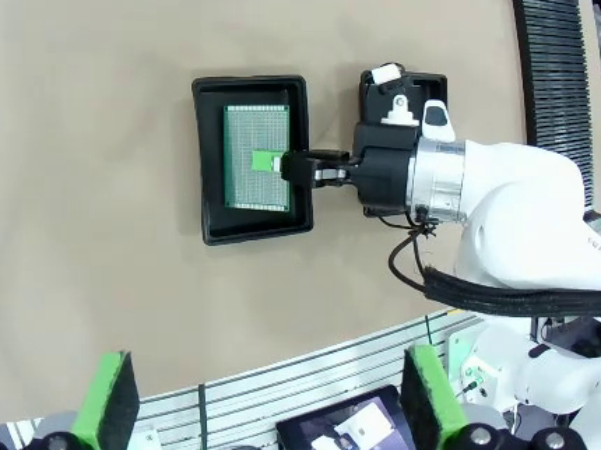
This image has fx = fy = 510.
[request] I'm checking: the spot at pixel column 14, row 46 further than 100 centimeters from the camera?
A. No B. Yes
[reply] A
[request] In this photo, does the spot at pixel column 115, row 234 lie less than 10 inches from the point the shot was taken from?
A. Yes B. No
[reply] B
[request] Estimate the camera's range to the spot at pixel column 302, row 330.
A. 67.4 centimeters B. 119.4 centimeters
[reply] A
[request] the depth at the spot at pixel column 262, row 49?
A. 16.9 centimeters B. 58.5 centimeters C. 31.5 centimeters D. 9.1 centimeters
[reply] B
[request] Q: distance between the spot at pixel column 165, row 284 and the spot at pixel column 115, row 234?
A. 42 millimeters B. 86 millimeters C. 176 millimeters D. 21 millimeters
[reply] B
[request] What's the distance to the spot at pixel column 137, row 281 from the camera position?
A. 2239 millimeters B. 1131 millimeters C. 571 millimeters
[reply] C
